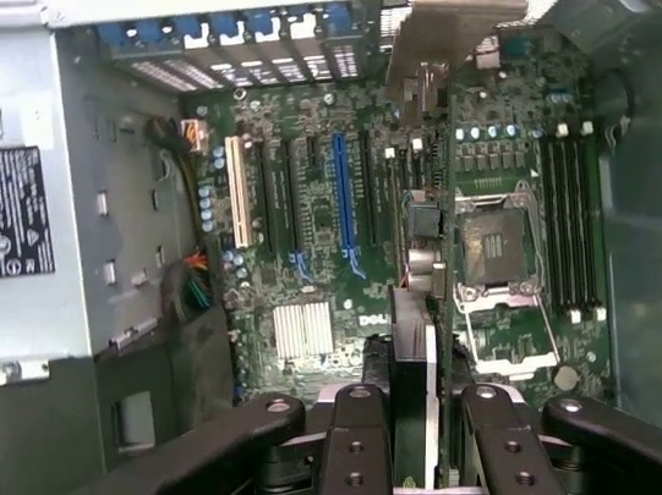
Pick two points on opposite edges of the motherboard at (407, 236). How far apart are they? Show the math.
Real span ≈ 31.1 cm
Edges: (210, 262), (599, 212)
Span in the image = √((599 - 210)² + (262 - 212)²) = 392 px
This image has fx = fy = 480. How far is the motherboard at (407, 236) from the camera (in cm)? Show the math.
Distance from the camera = focal length · real span / span in the image = 480 · 31.1 / 392 = 38.1 cm
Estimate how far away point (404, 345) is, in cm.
12.7
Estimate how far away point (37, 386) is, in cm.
23.7
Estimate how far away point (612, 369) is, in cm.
39.7
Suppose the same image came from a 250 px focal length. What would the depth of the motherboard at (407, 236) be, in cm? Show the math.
Distance from the camera = focal length · real span / span in the image = 250 · 31.1 / 392 = 19.8 cm
